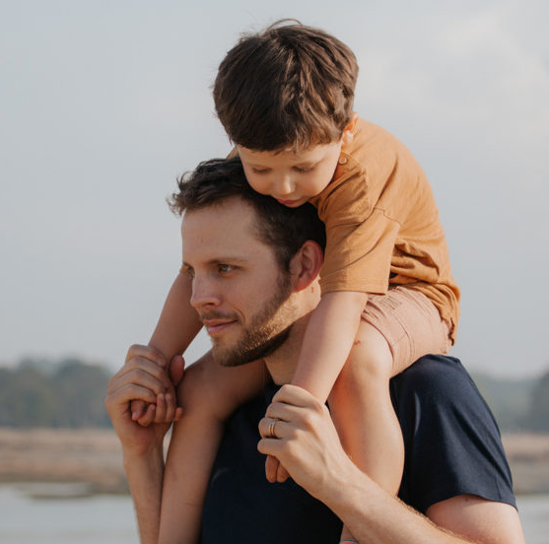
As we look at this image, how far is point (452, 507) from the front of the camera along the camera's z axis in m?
2.22

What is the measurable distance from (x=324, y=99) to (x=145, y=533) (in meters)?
1.16

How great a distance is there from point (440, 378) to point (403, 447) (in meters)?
0.19

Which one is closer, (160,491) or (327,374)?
(327,374)

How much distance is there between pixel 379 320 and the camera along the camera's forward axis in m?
2.37

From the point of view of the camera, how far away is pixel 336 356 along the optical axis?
223cm

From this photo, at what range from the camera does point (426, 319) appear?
2.48m

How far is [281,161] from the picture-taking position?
2.33 m

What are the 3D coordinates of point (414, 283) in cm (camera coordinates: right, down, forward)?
(33, 3, 261)

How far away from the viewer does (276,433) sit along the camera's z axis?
7.03 ft

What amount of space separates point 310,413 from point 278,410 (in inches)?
2.6

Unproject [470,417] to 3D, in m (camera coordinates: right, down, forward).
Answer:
(0.42, 0.31, 2.32)

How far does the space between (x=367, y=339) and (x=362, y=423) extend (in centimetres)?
19

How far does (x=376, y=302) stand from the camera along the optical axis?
7.98 feet

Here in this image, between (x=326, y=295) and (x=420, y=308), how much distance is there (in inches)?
11.4

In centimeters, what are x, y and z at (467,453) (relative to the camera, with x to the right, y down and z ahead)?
(40, 37, 225)

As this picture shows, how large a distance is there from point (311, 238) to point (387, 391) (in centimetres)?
43

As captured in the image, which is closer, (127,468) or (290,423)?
(290,423)

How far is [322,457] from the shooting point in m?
2.10

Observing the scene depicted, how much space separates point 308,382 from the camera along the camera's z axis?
87.3 inches
